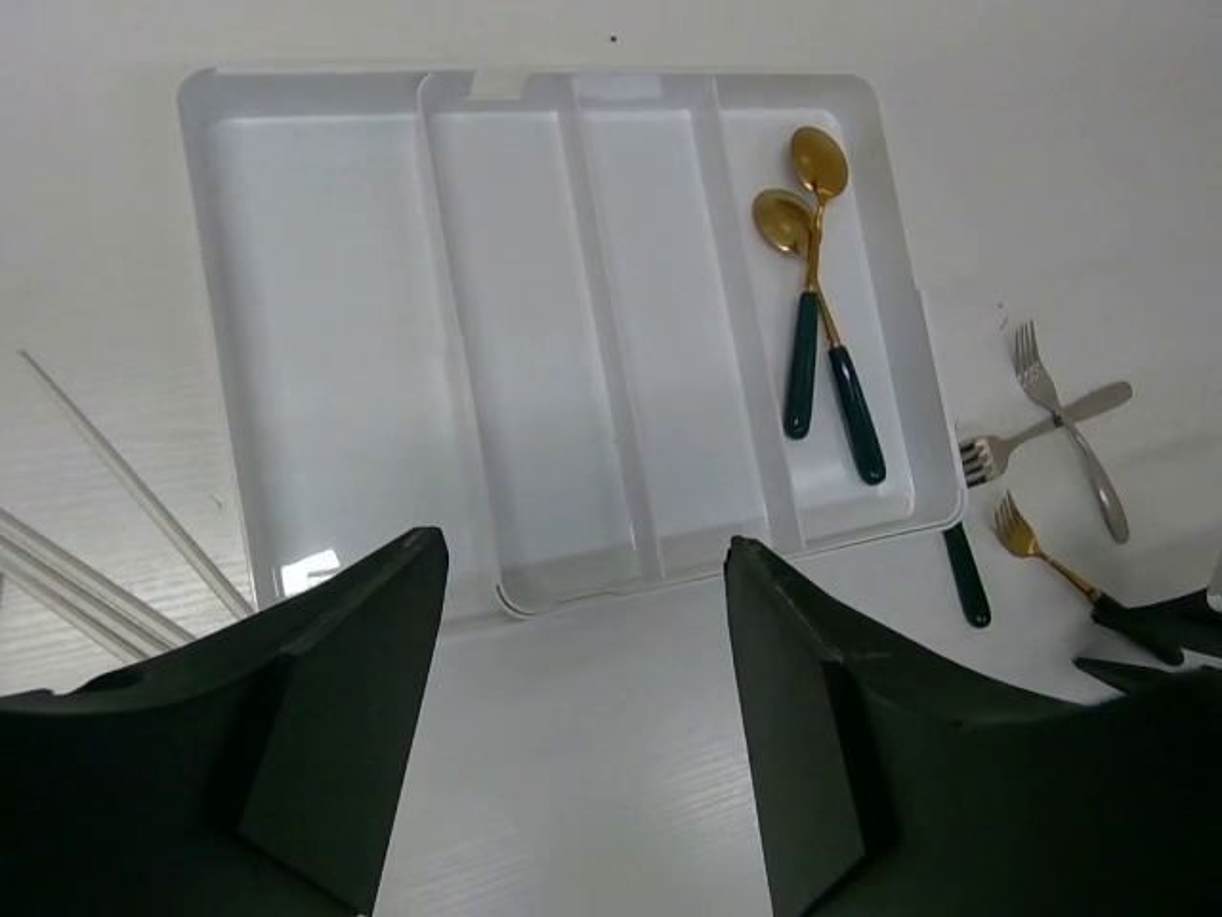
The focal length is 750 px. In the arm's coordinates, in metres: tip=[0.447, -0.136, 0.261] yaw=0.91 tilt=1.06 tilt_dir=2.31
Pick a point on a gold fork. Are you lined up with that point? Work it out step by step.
Gold fork: at (1041, 545)
Spot straight below the gripper: (460, 565)
Error right in the picture ≈ 0.371 m
Error up in the picture ≈ 0.017 m
Picture right, in the arm's axes = (cos(yaw), sin(yaw)) = (cos(0.91), sin(0.91)) = (0.614, 0.790)
Picture up, in the arm's axes = (-sin(yaw), cos(yaw)) = (-0.790, 0.614)
Move = error right × picture right + error up × picture up = 0.371 × (0.614, 0.790) + 0.017 × (-0.790, 0.614) = (0.214, 0.304) m
New position = tip + move = (0.447, -0.136) + (0.214, 0.304) = (0.661, 0.168) m
Distance to move = √(0.214² + 0.304²) = 0.372 m
Lined up (within 0.02 m)? 0.372 ≥ 0.02, so no
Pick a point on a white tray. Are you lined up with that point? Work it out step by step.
White tray: at (327, 344)
Spot straight below the gripper: (460, 565)
Error right in the picture ≈ -0.069 m
Error up in the picture ≈ 0.106 m
Picture right, in the arm's axes = (cos(yaw), sin(yaw)) = (cos(0.91), sin(0.91)) = (0.614, 0.790)
Picture up, in the arm's axes = (-sin(yaw), cos(yaw)) = (-0.790, 0.614)
Move = error right × picture right + error up × picture up = -0.069 × (0.614, 0.790) + 0.106 × (-0.790, 0.614) = (-0.126, 0.011) m
New position = tip + move = (0.447, -0.136) + (-0.126, 0.011) = (0.321, -0.125) m
Distance to move = √((-0.126)² + 0.011²) = 0.126 m
Lined up (within 0.02 m)? 0.126 ≥ 0.02, so no
